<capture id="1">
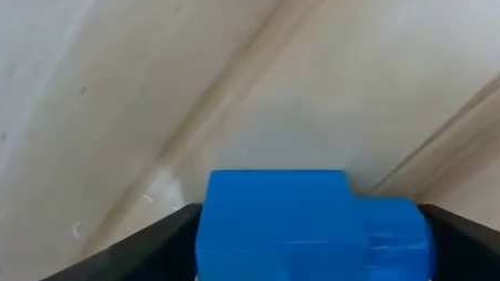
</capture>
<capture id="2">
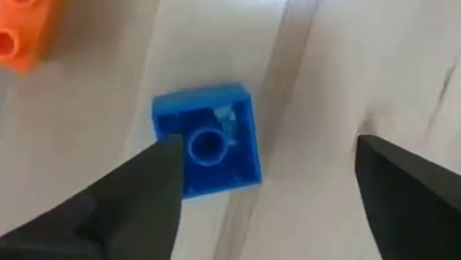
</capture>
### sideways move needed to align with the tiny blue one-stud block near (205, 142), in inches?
0.8 left

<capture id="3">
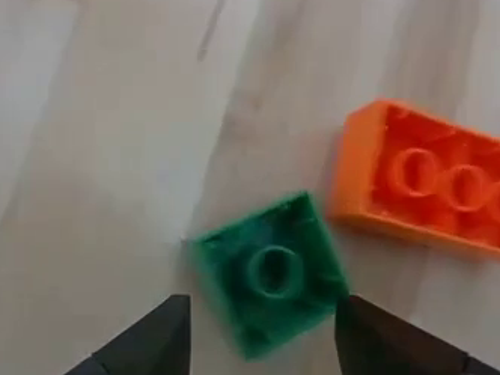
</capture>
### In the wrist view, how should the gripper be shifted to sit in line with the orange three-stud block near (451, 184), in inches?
2.1 right, 0.8 up

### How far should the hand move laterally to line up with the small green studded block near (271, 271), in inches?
0.1 right

